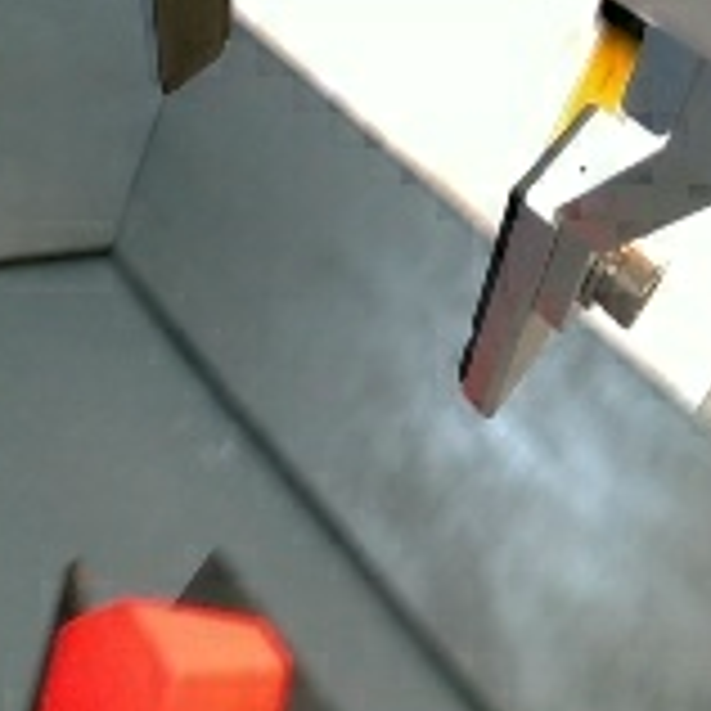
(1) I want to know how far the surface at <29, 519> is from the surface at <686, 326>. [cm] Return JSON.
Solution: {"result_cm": 48.2}
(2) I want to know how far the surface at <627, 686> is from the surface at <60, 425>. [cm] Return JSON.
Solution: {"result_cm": 35.3}
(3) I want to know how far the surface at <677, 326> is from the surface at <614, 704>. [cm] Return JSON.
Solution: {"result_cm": 24.5}
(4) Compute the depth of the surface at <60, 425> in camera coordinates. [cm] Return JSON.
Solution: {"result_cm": 41.3}
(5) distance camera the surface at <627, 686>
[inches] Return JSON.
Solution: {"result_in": 16.8}
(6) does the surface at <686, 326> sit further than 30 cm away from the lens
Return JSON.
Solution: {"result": true}
